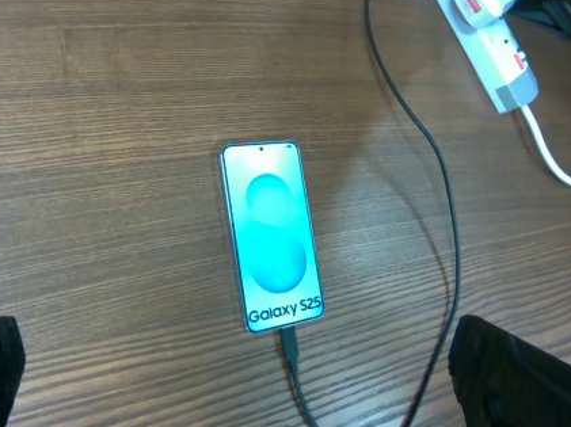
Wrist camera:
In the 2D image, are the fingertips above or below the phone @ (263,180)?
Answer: The fingertips appear below the phone @ (263,180) in the 2D image.
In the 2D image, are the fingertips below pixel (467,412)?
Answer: No.
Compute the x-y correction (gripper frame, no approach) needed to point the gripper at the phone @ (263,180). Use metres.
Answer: You'd move 0.019 m to the right and 0.080 m down.
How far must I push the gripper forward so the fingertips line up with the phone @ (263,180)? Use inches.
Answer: Estimated 9.7 in.
